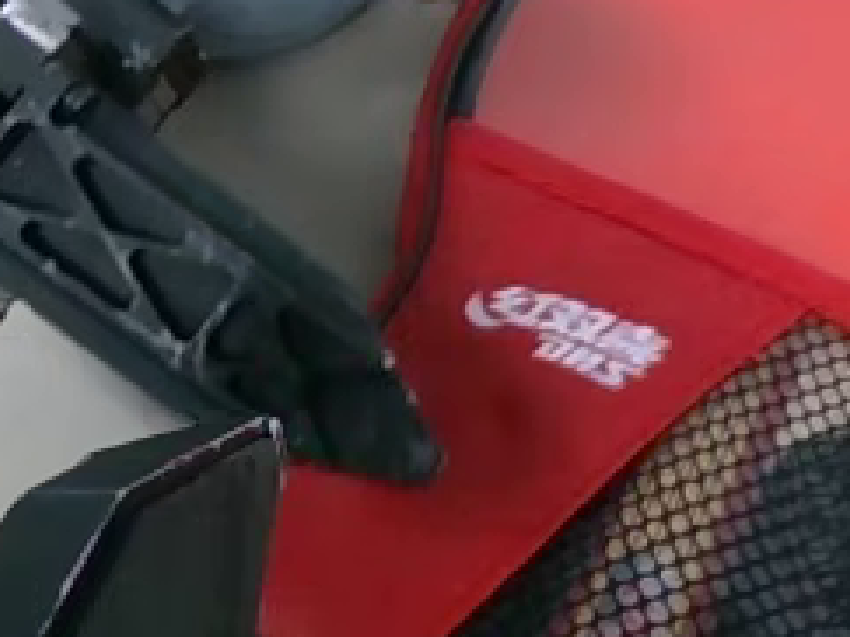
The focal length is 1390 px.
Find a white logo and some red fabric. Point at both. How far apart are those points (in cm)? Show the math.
White logo: pixel (603, 348), depth ≈ 25.8 cm
Red fabric: pixel (540, 411), depth ≈ 25.0 cm
Offset across the image ≈ 1.6 cm
Depth offset = 25.8 - 25.0 = 0.8 cm
Distance = √(offset across the image² + depth offset²) = √(1.6² + 0.8²) = 1.8 cm
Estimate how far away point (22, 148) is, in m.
0.196
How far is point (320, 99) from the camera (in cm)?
30.3
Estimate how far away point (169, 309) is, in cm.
20.3
